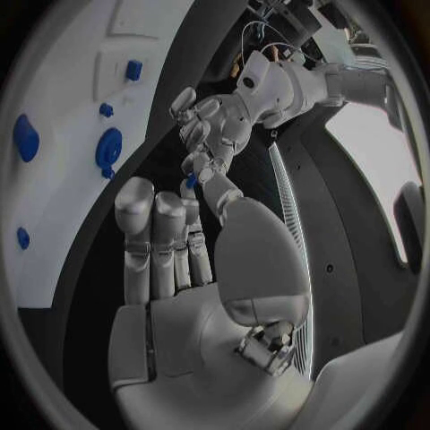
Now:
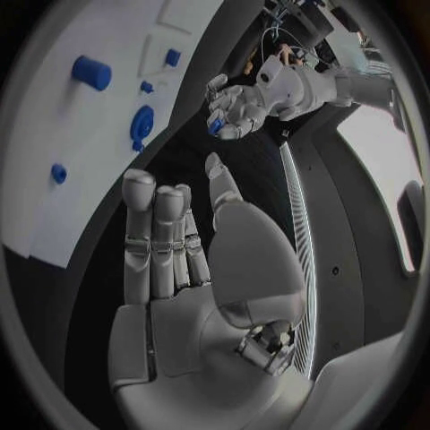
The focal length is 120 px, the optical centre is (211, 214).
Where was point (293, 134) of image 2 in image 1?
[281, 134]
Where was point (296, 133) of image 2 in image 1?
[285, 133]
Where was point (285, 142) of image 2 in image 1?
[273, 143]
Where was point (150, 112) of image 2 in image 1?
[116, 134]
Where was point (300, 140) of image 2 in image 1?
[289, 139]
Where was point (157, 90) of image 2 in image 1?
[120, 110]
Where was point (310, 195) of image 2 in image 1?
[301, 195]
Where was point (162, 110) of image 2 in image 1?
[132, 128]
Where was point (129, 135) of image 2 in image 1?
[95, 164]
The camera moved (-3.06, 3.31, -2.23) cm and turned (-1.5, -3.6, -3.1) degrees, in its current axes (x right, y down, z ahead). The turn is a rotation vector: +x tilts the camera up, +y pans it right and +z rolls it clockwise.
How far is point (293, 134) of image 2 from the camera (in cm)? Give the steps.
Same point in image 1: (281, 134)
Lens distortion: too large to triangulate
Depth ≈ 198.8 cm
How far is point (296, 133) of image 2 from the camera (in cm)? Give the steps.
Same point in image 1: (285, 133)
Lens distortion: too large to triangulate
Depth ≈ 191.1 cm
